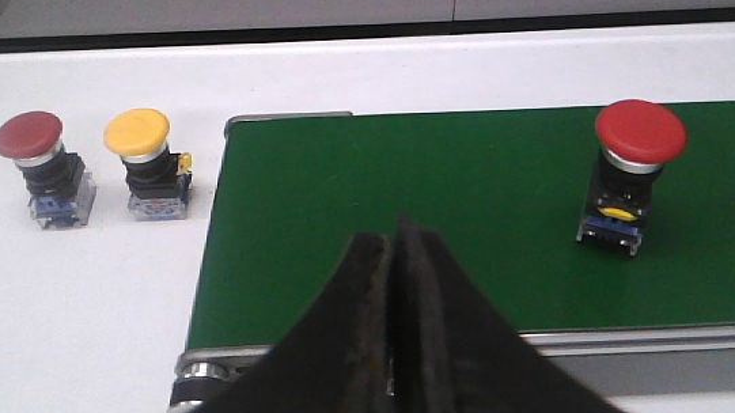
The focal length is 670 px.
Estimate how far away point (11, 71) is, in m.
0.56
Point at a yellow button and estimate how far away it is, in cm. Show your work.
Location: (136, 132)
Opposite edges: (105, 132), (167, 132)
Span in pixels = 167 - 105 = 62 px
Physical span: about 3.6 cm
Depth = focal length * physical span / span in pixels = 670 * 3.6 / 62 = 38.9 cm
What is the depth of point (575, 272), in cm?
33.6
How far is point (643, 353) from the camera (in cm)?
32.6
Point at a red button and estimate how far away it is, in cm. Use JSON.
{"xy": [640, 131], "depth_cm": 31.1}
